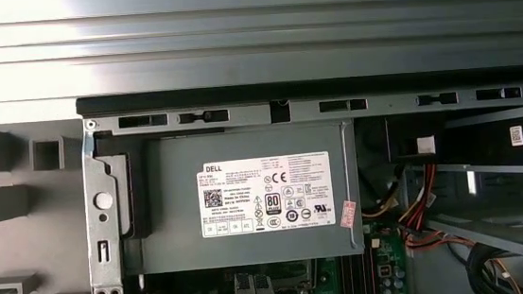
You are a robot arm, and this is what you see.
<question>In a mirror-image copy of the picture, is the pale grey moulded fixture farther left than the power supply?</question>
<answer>no</answer>
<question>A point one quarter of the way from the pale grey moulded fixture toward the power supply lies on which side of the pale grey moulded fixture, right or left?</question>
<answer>right</answer>
